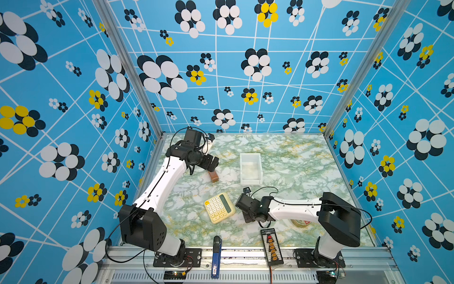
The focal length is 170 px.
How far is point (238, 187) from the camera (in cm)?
97.0
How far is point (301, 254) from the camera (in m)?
0.75
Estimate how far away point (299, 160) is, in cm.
108.4
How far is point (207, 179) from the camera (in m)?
1.00
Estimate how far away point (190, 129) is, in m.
0.64
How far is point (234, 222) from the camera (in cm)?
84.9
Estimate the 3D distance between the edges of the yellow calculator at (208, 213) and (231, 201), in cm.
12.9
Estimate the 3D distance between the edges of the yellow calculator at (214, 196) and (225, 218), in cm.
12.2
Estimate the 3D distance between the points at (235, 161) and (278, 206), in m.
0.53
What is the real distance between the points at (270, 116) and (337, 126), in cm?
44.0
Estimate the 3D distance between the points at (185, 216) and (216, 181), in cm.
23.9
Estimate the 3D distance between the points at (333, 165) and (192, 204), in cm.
85.3
